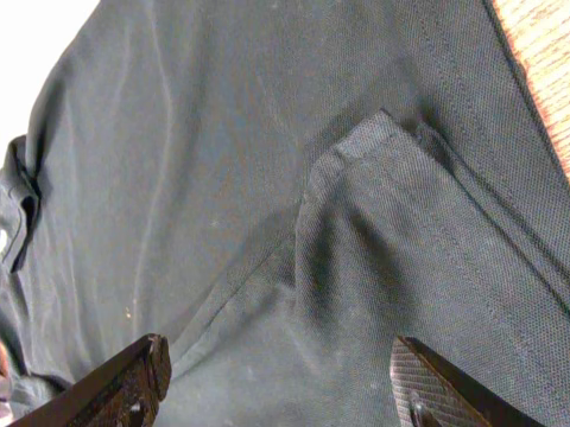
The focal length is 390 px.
the cloth @ (261, 178) relative to gripper (m; positive means right and up and forward): (-0.010, 0.004, 0.116)
claw alignment to the folded-in sleeve @ (379, 142) (m; count right and up as positive): (0.040, 0.031)
TCP to the folded-in sleeve @ (379, 142) along tool axis (m): 0.084
